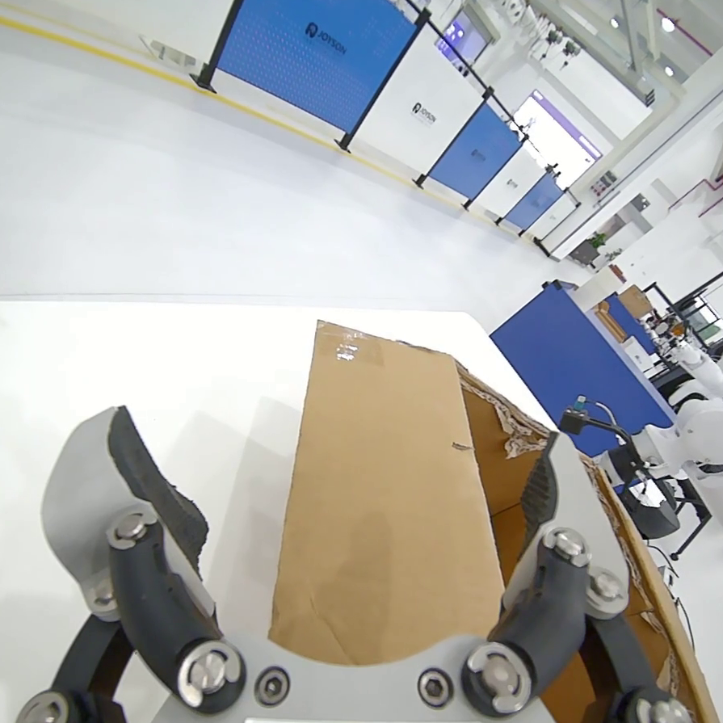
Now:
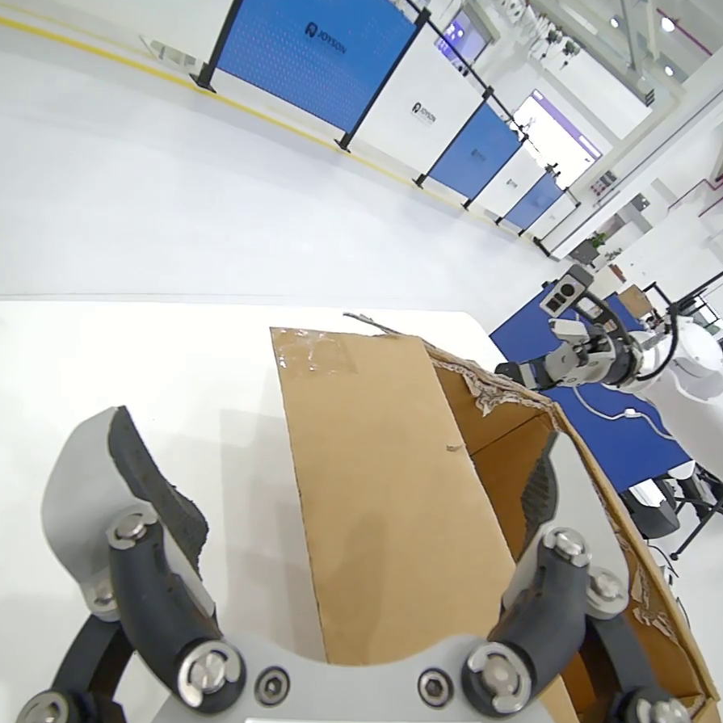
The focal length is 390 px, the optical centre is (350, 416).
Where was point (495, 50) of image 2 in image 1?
[495, 50]
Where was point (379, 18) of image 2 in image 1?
[379, 18]
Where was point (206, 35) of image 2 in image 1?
[206, 36]
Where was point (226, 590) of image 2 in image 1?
[225, 589]
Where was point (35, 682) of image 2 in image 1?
[35, 681]
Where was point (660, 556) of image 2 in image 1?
[660, 556]
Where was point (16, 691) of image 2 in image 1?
[16, 690]
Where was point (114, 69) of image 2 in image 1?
[114, 69]
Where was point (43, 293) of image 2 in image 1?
[43, 293]
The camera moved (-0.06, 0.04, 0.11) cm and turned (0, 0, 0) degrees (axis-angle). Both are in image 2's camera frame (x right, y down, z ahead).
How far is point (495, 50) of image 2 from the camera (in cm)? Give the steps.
Same point in image 1: (495, 50)
Lens distortion: too large to triangulate
Depth ≈ 456.3 cm
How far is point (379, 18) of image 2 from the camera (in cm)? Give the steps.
Same point in image 1: (379, 18)
Lens distortion: too large to triangulate
Depth ≈ 251.0 cm
